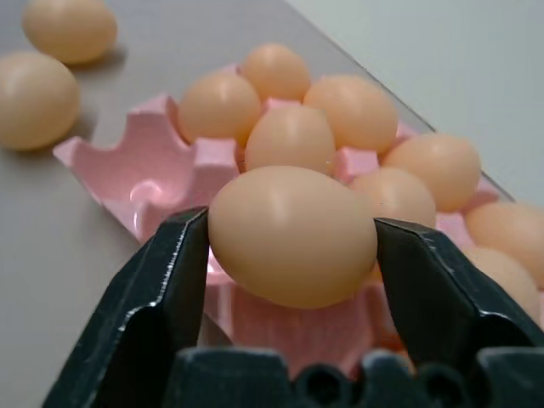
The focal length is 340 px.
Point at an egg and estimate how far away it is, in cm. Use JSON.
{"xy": [293, 238], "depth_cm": 8.4}
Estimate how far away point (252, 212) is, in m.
0.087
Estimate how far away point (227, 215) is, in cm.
9.1
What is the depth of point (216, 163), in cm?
14.1
